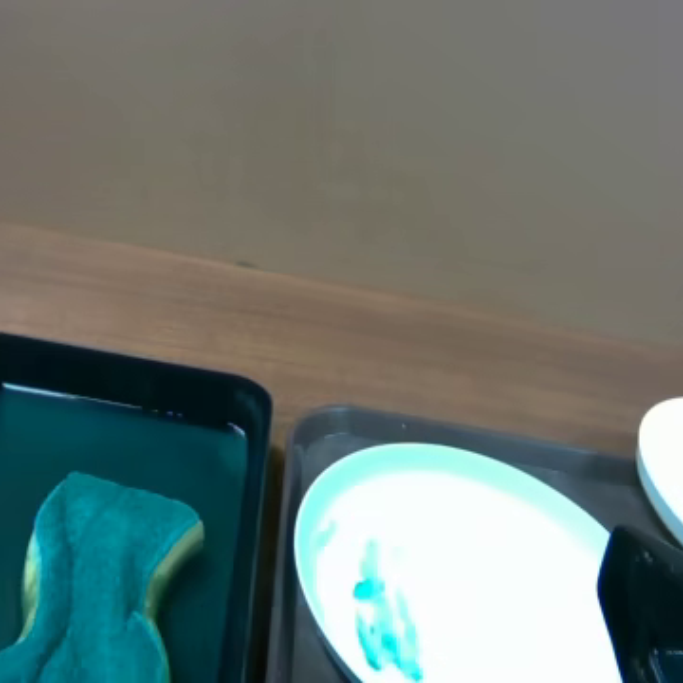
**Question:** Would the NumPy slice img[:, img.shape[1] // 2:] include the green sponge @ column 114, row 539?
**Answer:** no

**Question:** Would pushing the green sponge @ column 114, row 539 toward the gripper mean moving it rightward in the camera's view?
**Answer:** yes

